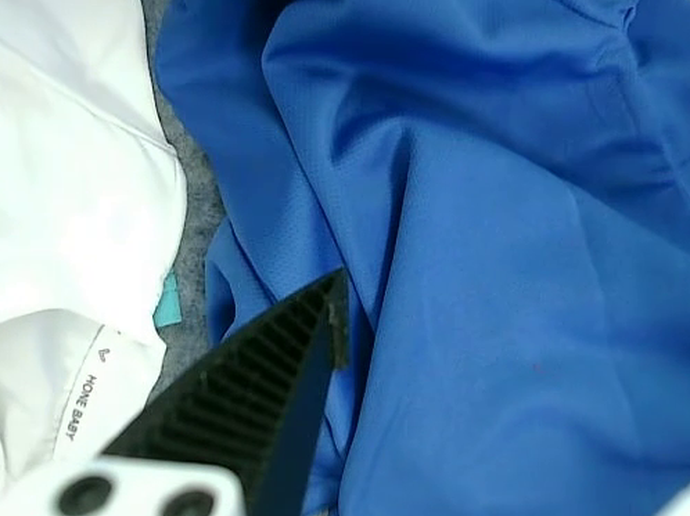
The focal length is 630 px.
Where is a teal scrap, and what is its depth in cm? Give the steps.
Position in the image: (165, 302)
Opposite edges: (167, 277), (167, 325)
Size in the image = 325 - 277 = 48 px
True size ~ 1.8 cm
Depth = focal length * true size / size in the image = 630 * 1.8 / 48 = 23.6 cm
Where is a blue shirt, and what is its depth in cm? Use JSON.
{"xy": [524, 180], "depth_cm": 22.3}
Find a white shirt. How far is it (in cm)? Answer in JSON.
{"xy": [39, 139], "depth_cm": 20.3}
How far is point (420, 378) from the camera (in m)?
0.224
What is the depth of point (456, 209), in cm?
21.9
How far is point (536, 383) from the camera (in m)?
0.231
